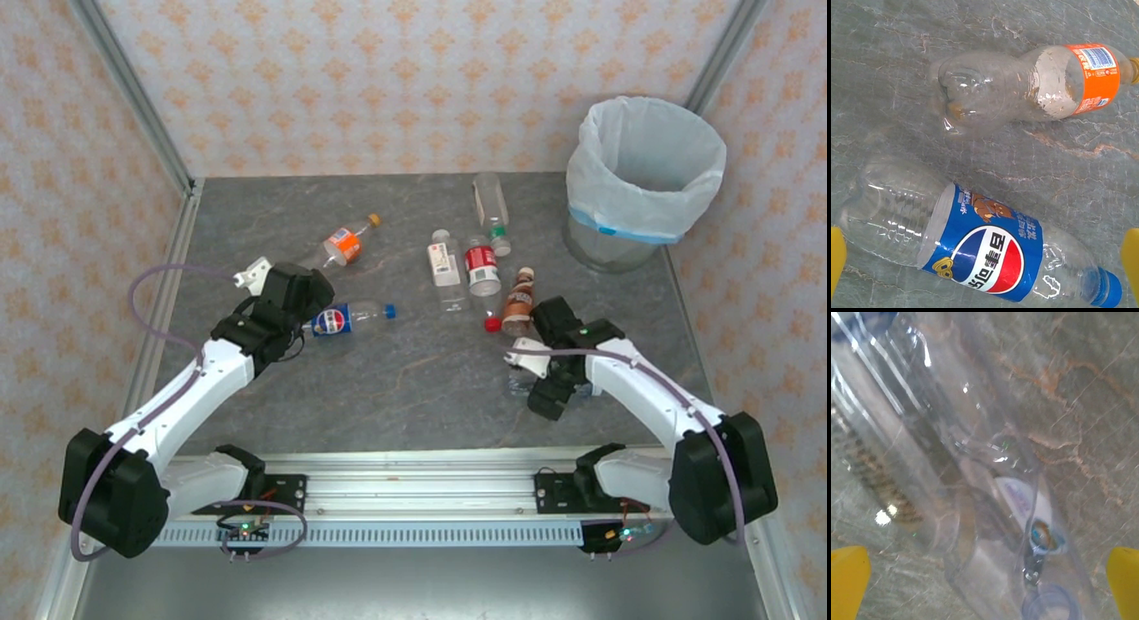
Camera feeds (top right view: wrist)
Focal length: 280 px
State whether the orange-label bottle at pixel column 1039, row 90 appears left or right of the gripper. right
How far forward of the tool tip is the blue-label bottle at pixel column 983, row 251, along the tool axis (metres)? about 0.06 m
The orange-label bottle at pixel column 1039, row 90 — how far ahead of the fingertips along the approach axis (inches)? about 6 in
